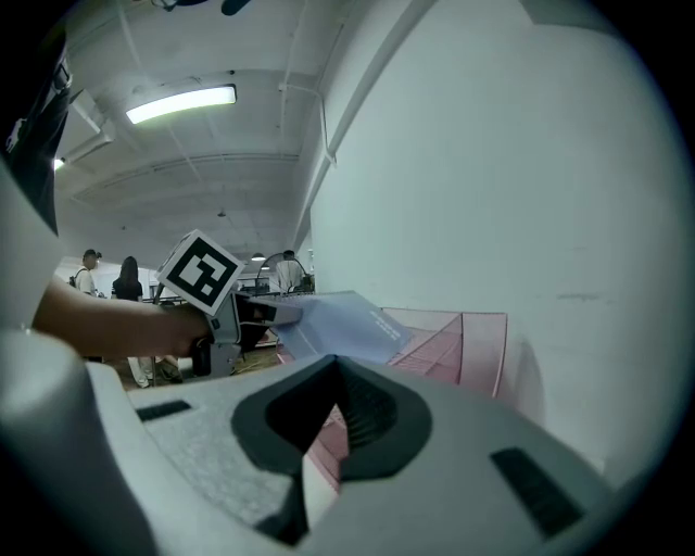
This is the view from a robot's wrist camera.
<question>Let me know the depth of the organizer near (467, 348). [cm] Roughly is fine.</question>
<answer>The organizer near (467, 348) sits about 29 cm away.</answer>
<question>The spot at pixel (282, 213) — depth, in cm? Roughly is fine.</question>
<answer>Looks like 425 cm.</answer>
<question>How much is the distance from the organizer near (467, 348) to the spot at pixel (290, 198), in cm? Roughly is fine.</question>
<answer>I get 413 cm.</answer>
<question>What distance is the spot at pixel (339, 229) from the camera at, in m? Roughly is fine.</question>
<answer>Estimated at 1.11 m.</answer>
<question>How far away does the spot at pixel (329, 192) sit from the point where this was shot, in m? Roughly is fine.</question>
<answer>1.25 m or so.</answer>
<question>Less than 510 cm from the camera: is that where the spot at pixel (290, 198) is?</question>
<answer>Yes.</answer>
